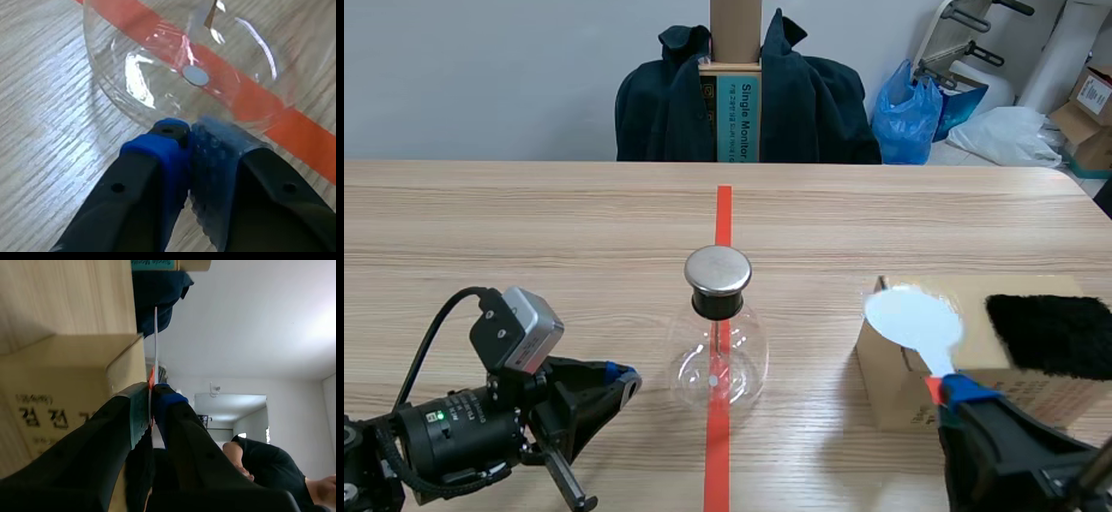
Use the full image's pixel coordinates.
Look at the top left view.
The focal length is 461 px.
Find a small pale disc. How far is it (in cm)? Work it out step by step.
Position in the image: (196, 76)
Edge pixels: (185, 65), (205, 85)
Size in the image = √((205 - 185)² + (85 - 65)²) = 28 px
Physical size ≈ 1.4 cm
Depth = focal length · physical size / size in the image = 461 · 1.4 / 28 = 23.1 cm
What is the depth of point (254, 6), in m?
0.249
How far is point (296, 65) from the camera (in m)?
0.224
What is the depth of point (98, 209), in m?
0.100
